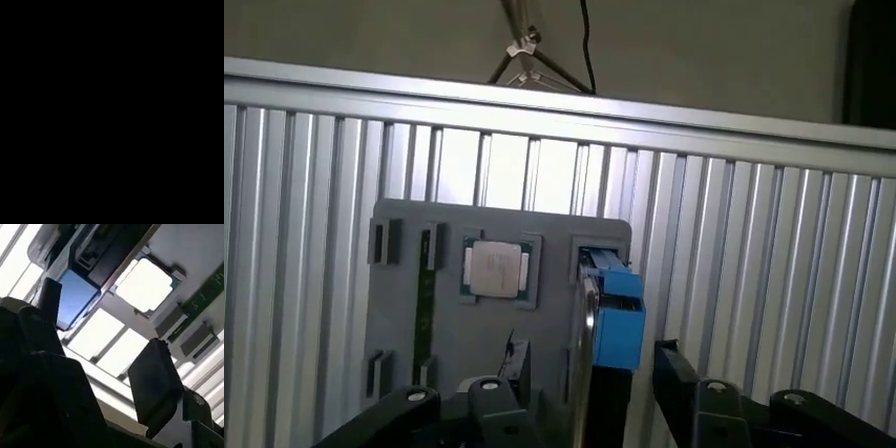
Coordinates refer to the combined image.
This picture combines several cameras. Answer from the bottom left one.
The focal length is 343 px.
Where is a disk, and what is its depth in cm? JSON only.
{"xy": [115, 224], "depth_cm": 15.3}
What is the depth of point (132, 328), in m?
0.347
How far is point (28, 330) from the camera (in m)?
0.108
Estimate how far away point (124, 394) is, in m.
0.403
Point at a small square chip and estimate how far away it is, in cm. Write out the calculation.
Location: (144, 282)
Edge pixels: (131, 304), (158, 266)
Size in pixels = sqrt((158 - 131)^2 + (304 - 266)^2) = 47 px
Actual size ≈ 4.2 cm
Depth = focal length * actual size / size in pixels = 343 * 4.2 / 47 = 30.7 cm
